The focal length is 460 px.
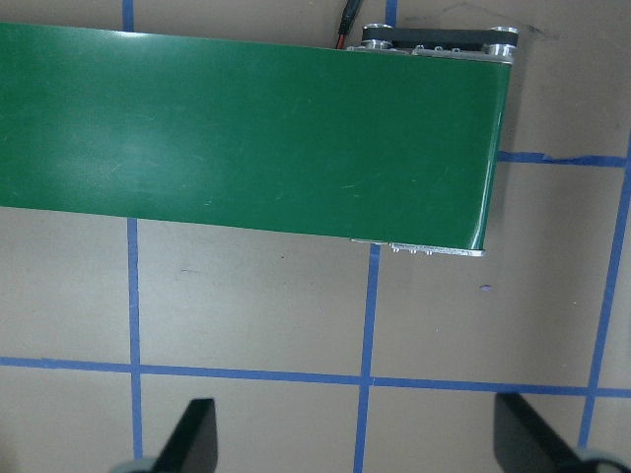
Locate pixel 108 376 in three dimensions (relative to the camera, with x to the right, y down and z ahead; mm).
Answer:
(-230, 155, 491)

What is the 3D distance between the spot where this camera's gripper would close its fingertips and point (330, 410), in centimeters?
35.9

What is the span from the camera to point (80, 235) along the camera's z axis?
0.46 m

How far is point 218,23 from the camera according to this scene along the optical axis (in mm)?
424

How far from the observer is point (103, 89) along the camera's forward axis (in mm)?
370

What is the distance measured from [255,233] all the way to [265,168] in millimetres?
100

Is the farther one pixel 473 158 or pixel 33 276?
pixel 33 276

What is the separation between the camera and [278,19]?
422 mm

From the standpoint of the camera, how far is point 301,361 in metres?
0.48

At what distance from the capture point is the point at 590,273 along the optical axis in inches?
18.13

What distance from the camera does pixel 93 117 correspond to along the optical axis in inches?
14.73

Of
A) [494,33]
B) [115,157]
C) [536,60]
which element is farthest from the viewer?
[536,60]

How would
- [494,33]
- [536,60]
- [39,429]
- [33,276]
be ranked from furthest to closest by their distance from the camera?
[39,429] → [33,276] → [536,60] → [494,33]

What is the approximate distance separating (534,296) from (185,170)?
36.2 cm

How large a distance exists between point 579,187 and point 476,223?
14.3 centimetres

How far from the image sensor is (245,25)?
0.42 m

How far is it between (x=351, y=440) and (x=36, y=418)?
1.147ft

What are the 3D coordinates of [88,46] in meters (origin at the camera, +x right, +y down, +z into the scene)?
(-0.187, -0.150, 0.364)

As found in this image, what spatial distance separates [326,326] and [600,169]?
31.2 cm

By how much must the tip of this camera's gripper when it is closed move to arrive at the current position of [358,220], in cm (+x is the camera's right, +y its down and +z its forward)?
(2.0, -7.1, 22.3)

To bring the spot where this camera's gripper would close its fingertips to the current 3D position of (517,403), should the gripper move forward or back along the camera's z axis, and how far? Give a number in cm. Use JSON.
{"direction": "back", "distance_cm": 2.6}

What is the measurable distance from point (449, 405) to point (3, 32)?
54.2 cm

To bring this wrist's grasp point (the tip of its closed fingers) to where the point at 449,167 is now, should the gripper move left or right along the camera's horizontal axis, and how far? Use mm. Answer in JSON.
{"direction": "right", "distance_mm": 94}

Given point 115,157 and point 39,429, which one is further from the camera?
point 39,429

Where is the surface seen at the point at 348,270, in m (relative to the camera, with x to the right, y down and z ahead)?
(0.028, 0.038, 0.465)

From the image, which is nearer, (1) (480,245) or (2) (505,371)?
(1) (480,245)

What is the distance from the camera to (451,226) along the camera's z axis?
1.254 ft
